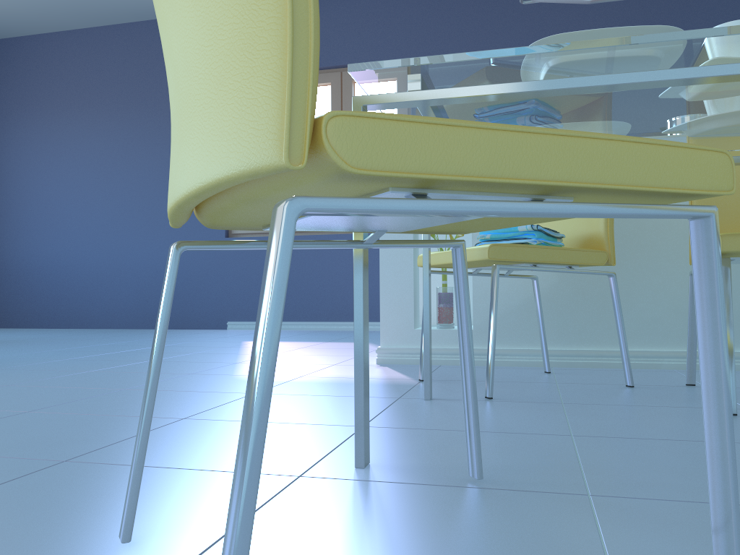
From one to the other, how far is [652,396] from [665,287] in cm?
70

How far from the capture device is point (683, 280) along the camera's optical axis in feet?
7.05

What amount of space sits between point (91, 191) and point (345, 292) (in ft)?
7.66

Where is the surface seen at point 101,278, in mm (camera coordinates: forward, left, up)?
(5235, 2193, -9)

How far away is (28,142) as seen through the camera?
5442mm

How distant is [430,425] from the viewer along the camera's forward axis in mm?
1255

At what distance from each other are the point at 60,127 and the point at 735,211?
523 cm

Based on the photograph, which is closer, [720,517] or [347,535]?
[720,517]

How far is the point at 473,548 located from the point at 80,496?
0.51 meters

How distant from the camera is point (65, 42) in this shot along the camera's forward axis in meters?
5.38

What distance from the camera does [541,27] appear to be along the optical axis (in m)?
4.43

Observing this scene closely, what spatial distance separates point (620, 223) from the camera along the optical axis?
220cm

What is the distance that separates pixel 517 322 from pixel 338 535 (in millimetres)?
1697

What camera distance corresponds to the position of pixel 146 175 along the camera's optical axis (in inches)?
203

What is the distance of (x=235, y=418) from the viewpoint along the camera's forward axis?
1336 mm

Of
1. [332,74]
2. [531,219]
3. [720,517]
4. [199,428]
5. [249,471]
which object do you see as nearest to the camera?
[249,471]

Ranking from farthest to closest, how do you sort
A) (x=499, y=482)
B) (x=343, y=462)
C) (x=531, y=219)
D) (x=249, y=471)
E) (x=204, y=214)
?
1. (x=343, y=462)
2. (x=499, y=482)
3. (x=531, y=219)
4. (x=204, y=214)
5. (x=249, y=471)

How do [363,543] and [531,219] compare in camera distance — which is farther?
[531,219]

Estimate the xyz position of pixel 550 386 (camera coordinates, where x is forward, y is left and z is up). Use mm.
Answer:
(1775, -499, -301)

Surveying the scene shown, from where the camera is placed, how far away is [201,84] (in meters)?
0.49

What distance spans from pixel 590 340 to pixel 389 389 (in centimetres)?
86

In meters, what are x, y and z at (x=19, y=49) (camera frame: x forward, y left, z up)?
(5.49, 3.01, 1.95)

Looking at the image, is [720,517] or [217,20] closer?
[217,20]
